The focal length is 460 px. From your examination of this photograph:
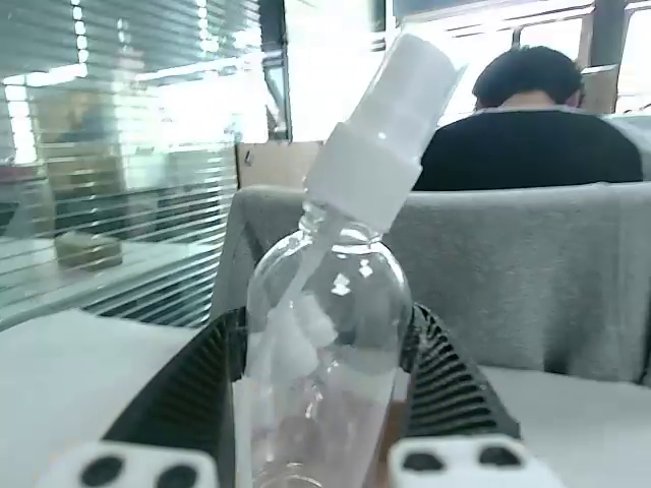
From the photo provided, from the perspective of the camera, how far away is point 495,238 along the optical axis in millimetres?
431

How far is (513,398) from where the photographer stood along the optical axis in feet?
1.35

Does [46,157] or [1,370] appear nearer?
[1,370]

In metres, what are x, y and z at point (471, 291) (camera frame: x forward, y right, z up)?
(0.460, 0.137, -0.047)

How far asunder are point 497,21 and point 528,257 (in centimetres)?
194.6

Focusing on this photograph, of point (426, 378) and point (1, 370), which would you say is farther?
point (1, 370)

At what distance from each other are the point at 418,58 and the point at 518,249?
1.190ft

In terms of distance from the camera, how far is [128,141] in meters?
1.16

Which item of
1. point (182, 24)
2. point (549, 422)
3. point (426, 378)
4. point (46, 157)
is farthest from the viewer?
point (182, 24)

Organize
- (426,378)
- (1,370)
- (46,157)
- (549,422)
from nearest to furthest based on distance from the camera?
(426,378), (549,422), (1,370), (46,157)

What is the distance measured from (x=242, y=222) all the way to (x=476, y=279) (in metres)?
0.28

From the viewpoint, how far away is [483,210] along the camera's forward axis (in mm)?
429

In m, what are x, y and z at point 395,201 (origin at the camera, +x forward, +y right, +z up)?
(0.105, 0.014, 0.010)

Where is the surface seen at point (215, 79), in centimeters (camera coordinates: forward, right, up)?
(142.1, -37.1, 50.9)

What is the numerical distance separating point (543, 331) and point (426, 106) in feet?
1.35

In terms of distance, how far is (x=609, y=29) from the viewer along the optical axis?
70.77 inches

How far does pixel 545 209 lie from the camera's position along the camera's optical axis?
1.298 feet

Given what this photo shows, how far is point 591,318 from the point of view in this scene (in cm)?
42.0

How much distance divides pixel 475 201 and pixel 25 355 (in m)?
0.55

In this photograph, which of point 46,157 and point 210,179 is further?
point 210,179

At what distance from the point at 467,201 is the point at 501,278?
8.1 cm

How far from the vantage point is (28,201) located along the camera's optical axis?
0.95 metres

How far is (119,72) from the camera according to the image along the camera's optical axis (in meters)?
1.13
